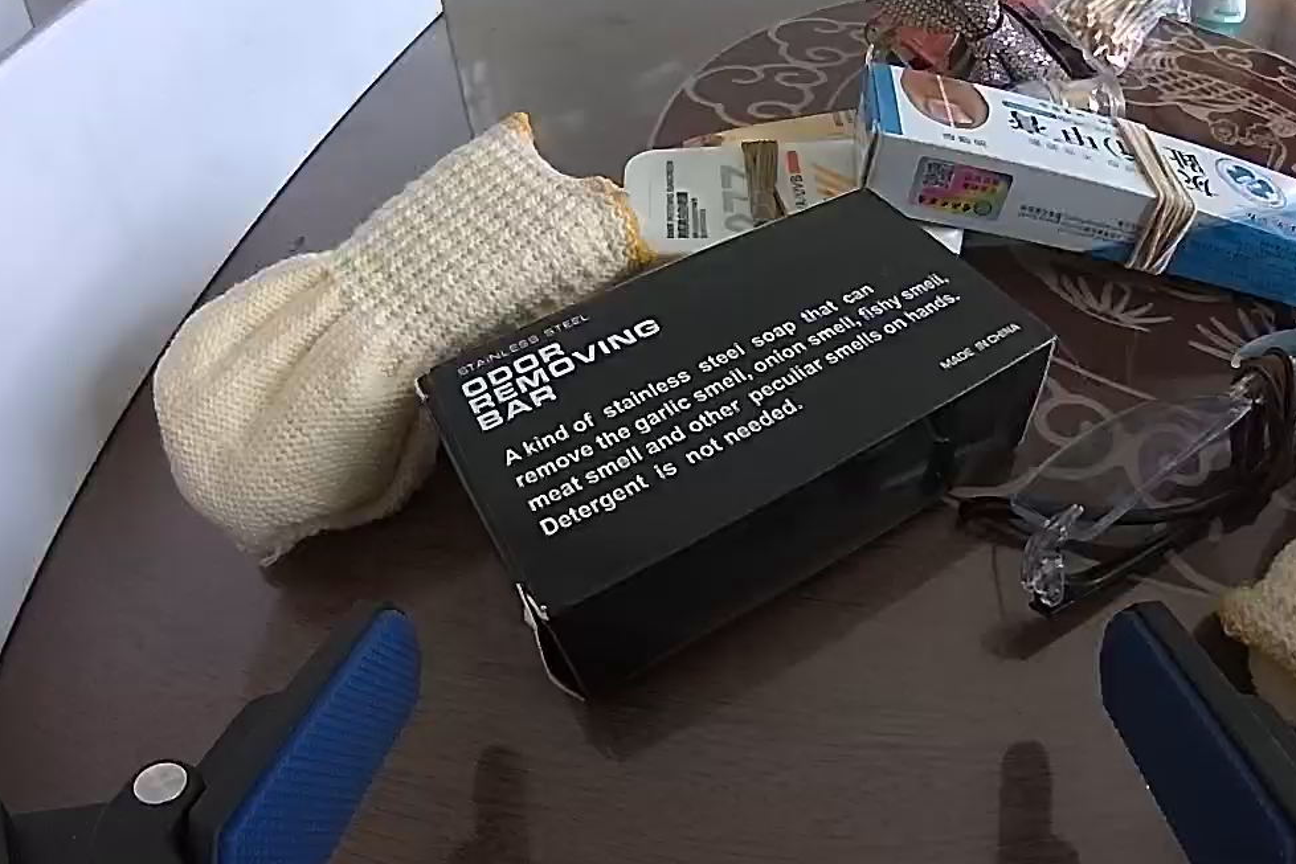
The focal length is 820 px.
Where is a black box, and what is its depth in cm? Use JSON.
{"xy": [667, 450], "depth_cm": 13.9}
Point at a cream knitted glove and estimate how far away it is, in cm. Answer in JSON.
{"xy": [293, 420], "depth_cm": 15.2}
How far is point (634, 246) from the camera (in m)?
0.199
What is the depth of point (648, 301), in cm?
16.5
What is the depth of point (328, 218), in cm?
25.8
